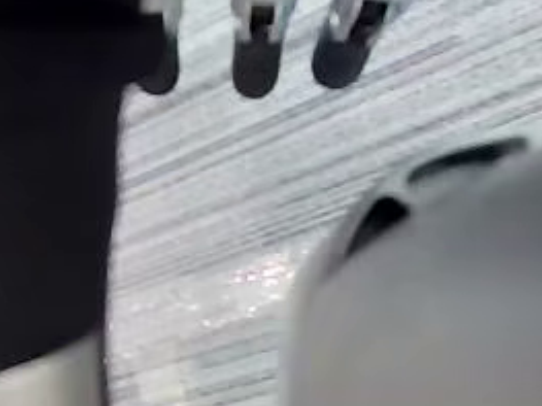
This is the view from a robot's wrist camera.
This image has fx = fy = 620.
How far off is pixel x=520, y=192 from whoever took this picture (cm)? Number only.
10.8
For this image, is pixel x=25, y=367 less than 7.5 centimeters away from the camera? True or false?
True
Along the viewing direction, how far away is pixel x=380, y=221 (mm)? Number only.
172
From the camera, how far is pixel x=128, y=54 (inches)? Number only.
2.3
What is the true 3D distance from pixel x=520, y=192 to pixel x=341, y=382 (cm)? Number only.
5.4
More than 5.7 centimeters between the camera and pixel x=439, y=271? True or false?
True
